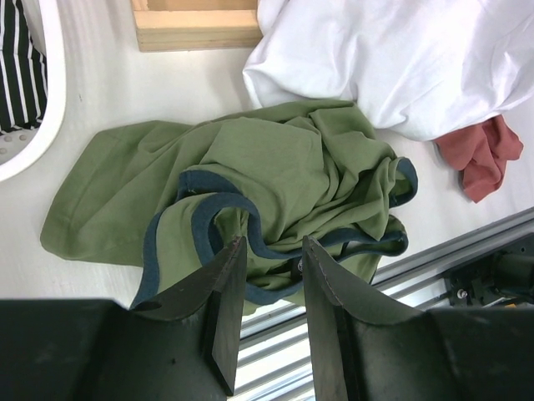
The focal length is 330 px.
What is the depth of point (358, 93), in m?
0.335
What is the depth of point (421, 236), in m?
0.451
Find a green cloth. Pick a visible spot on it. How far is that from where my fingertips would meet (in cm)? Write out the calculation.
Where the fingertips would meet: pixel (273, 243), depth: about 14.9 cm
Green cloth: pixel (309, 163), depth: about 31.4 cm
Forward = object depth - fingertip depth = 31.4 - 14.9 = 16.5 cm
Right of the fingertips: about 3.5 cm
Down from the fingertips: about -5.5 cm
Total distance = sqrt(forward^2 + right^2 + down^2) = sqrt(16.5^2 + 3.5^2 + (-5.5)^2) = 17.7 cm
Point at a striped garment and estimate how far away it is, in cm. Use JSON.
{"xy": [22, 66], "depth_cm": 27.1}
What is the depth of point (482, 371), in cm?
2.9
